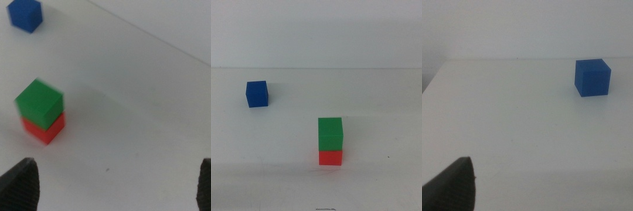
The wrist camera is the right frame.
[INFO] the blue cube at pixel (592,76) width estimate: 6.4 cm
